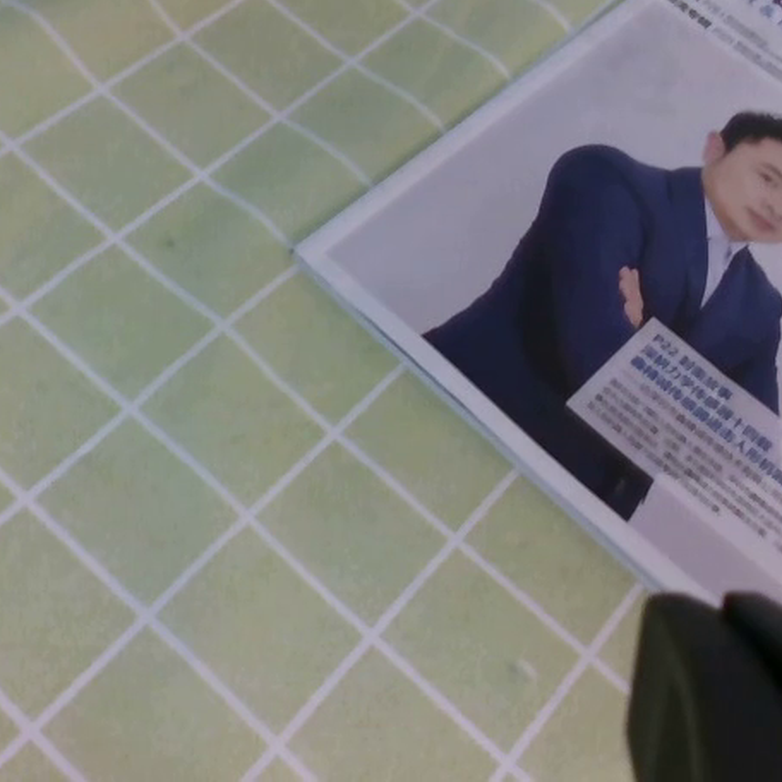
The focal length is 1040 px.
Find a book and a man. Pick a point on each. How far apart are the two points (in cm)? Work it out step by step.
Book: pixel (609, 266), depth ≈ 35.2 cm
Man: pixel (633, 242), depth ≈ 35.8 cm
Gap across the image ≈ 1.3 cm
Depth gap = 35.8 − 35.2 = 0.6 cm
Total distance = √(gap across the image² + depth gap²) = √(1.3² + 0.6²) = 1.4 cm
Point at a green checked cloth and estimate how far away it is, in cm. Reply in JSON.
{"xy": [110, 511], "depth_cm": 28.9}
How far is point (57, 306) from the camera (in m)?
0.31
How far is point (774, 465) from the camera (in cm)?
32.9
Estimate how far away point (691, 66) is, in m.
0.40
